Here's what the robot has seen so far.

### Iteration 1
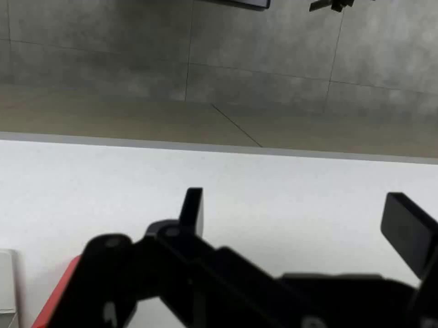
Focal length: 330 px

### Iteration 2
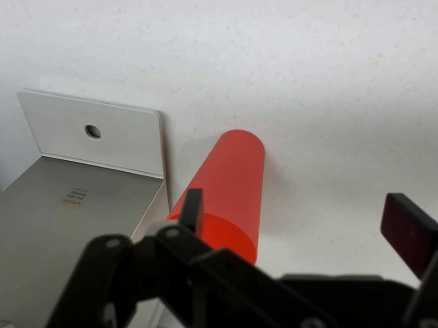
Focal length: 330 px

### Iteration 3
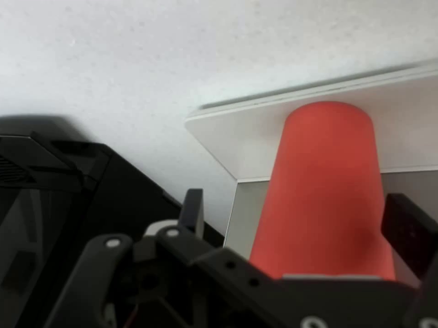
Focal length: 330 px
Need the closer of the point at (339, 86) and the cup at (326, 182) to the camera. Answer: The cup at (326, 182)
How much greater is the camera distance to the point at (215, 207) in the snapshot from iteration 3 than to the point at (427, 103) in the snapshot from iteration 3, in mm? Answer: 269mm
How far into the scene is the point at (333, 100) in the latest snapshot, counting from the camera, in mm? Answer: 206mm
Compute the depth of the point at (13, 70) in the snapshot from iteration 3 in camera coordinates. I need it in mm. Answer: 291mm
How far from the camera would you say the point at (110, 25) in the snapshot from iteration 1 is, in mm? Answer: 1172mm
